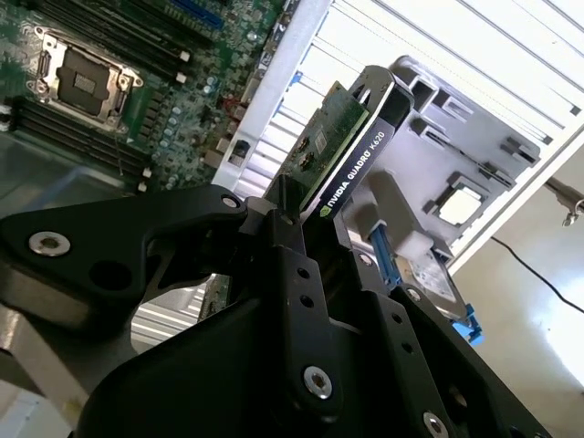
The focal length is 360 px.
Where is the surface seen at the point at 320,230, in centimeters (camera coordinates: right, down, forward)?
(1.1, 0.5, 13.5)

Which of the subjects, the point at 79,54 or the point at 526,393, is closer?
the point at 79,54

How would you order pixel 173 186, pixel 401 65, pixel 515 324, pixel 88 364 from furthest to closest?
1. pixel 515 324
2. pixel 173 186
3. pixel 401 65
4. pixel 88 364

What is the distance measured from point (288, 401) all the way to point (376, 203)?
16.55 inches

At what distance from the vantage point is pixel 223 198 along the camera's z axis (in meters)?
0.108

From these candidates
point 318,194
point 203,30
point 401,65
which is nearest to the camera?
point 318,194

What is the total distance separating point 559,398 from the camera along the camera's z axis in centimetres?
230.9

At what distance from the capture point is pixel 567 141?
0.436 m

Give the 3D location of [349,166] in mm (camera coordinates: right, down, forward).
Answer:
(20, -18, 126)

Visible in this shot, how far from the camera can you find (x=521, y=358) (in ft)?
6.741

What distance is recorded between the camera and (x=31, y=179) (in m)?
0.354

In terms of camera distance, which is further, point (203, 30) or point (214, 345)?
point (203, 30)

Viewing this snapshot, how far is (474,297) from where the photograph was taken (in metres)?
1.778

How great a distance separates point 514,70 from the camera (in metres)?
0.390

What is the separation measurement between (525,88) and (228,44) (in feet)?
1.075

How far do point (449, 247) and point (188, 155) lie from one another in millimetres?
377

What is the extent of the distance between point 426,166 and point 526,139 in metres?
0.119

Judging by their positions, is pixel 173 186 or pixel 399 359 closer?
pixel 399 359

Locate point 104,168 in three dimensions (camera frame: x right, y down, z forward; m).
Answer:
(-0.214, -0.057, 0.411)

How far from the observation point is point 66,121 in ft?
1.247

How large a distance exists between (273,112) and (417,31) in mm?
227

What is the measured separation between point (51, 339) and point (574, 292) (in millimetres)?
2303

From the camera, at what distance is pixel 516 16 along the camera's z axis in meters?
0.362
